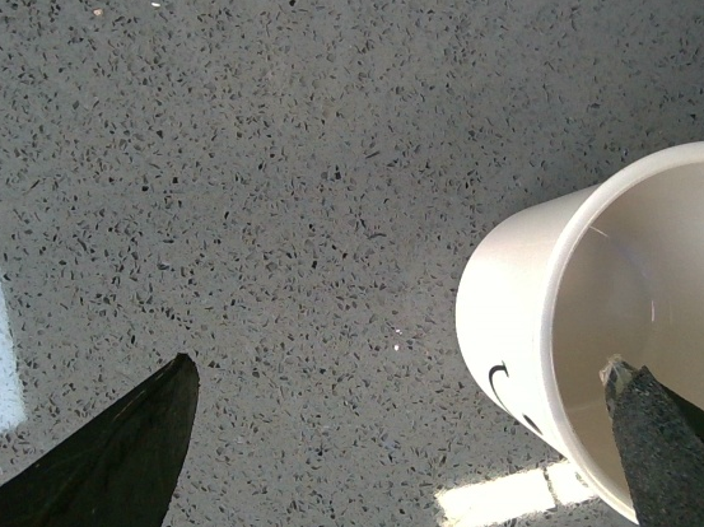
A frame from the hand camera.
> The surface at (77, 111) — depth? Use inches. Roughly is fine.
Around 7 in
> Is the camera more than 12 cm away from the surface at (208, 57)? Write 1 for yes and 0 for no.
1
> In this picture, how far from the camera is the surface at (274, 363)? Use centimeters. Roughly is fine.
Around 19 cm
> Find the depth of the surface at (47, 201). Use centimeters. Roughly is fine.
Around 19 cm
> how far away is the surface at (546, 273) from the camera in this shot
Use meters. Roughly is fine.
Around 0.11 m
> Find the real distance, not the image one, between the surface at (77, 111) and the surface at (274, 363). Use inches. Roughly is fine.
Around 5 in
